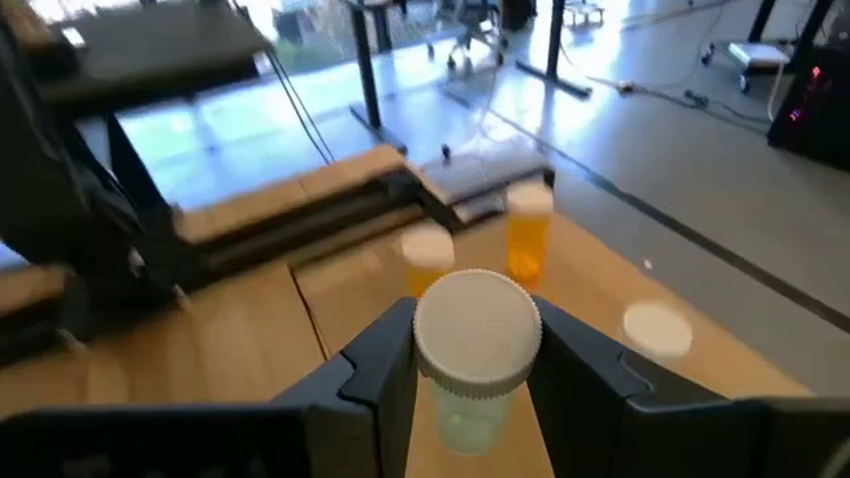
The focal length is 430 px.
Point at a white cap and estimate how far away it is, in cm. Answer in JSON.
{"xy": [476, 318], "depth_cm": 8.9}
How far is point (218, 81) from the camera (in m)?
0.74
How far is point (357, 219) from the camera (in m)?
0.58
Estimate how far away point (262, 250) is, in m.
0.53
